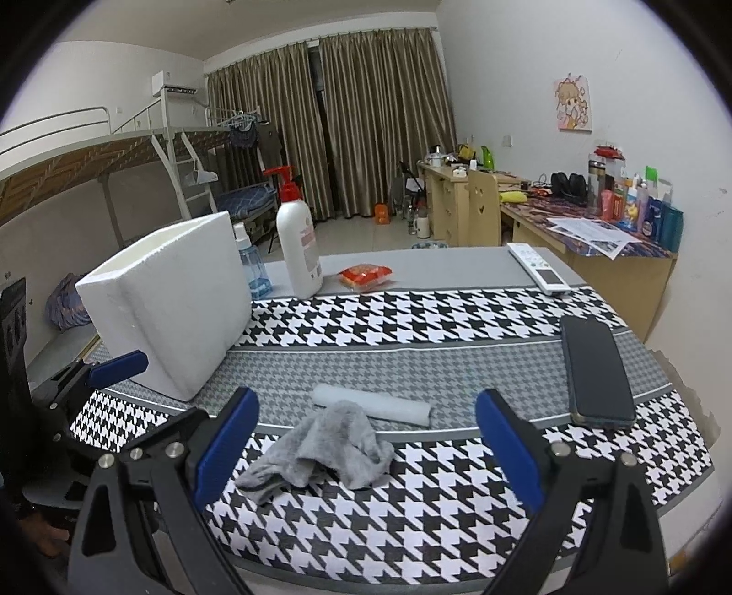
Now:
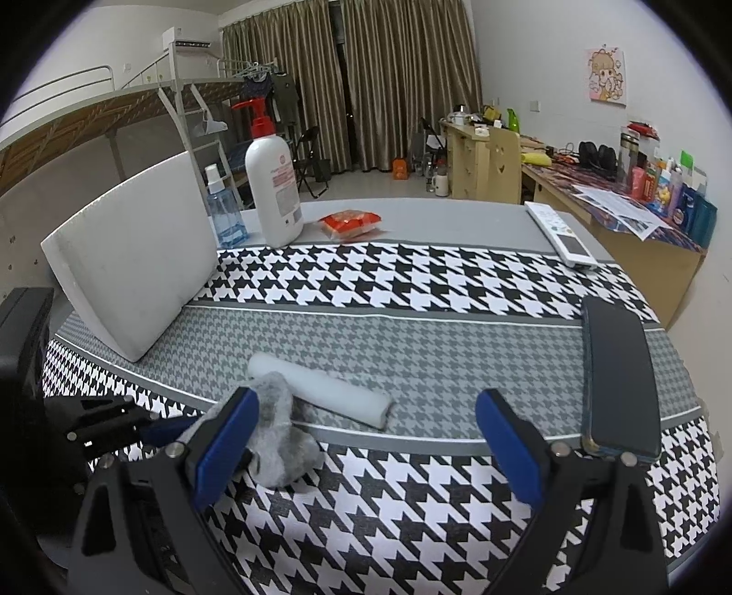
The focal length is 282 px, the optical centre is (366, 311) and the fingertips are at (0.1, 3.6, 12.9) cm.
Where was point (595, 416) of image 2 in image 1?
[578, 398]
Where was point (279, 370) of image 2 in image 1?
[345, 398]
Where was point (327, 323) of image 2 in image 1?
[367, 358]
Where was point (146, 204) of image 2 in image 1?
[196, 257]
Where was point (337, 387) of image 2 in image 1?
[389, 402]
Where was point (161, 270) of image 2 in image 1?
[210, 317]
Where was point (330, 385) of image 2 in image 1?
[383, 402]
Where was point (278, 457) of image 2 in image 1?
[361, 464]
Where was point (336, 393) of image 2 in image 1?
[389, 407]
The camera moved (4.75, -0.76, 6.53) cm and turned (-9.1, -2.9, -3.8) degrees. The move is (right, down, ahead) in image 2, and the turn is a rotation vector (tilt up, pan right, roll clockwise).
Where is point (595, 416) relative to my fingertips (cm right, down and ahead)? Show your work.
Same point in image 1: (578, 398)
Lens distortion: large, but it has little effect on this depth
Without the rotation = (578, 398) rotated by (9.1, 2.9, 3.8) degrees = (587, 367)
Shift in y = 367 - 416 = -49 px
Pixels from centre = 367 - 311 = 56 px
Depth = (focal length * move down - pixels from centre * move ahead) / shift = (282 * (-0.76) - 56 * 6.53) / (-49) = (-214.32 - 365.68) / (-49) = -580 / (-49) = 11.8 cm
Right of the camera ~ 13.8 cm
Down from the camera ~ 6.3 cm
From the fingertips = (right, down, depth) - fingertips = (13.8, 6.3, 11.8) - (0.1, 3.6, 12.9) = (13.7, 2.7, -1.1) cm
Would the fingertips close on that exact spot? no
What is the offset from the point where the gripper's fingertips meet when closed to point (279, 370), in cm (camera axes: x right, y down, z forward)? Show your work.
Same point in image 1: (345, 398)
Lens distortion: small
Without the rotation = (345, 398) rotated by (9.1, 2.9, 3.8) degrees = (356, 350)
Shift in x = 356 - 279 = 77 px
Pixels from centre = 356 - 366 = -10 px
Depth = (focal length * move right - pixels from centre * move ahead) / shift = (282 * 4.75 - (-10) * 6.53) / 77 = (1339.5 - (-65.3)) / 77 = 1404.8 / 77 = 18.2 cm
Right of the camera ~ -6.0 cm
Down from the camera ~ 4.0 cm
From the fingertips = (right, down, depth) - fingertips = (-6.0, 4.0, 18.2) - (0.1, 3.6, 12.9) = (-6.1, 0.4, 5.3) cm
Would the fingertips close on that exact spot? no
